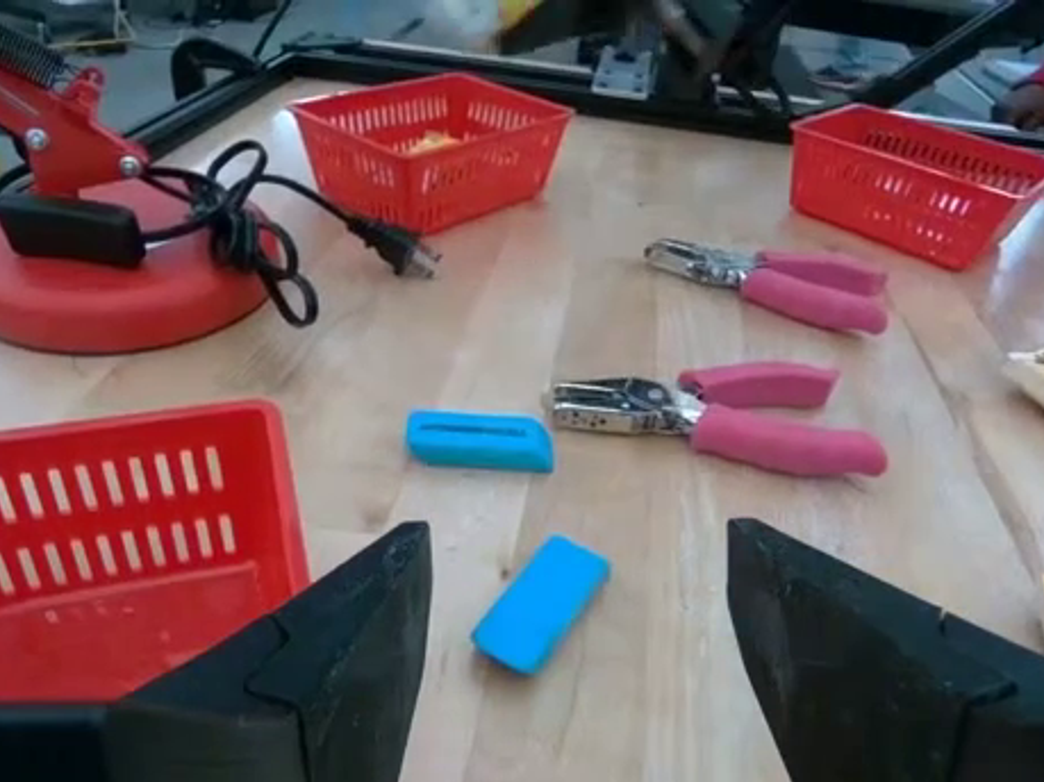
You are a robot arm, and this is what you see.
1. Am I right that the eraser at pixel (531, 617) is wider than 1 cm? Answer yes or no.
yes
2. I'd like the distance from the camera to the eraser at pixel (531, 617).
around 231 mm
